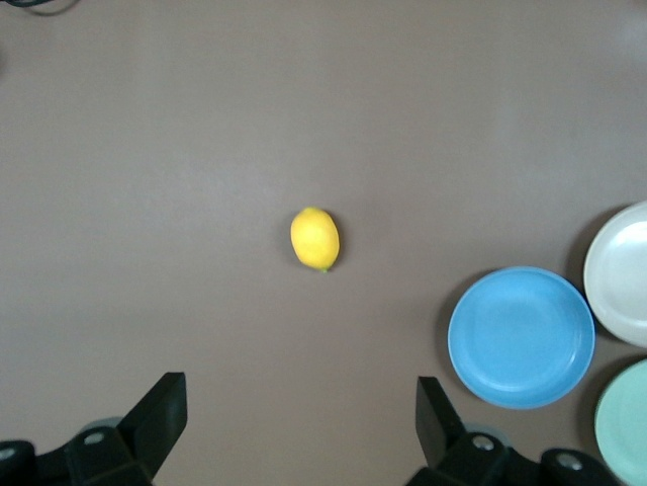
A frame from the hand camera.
the lemon at (x=313, y=232) distance from fingertips (cm)	36
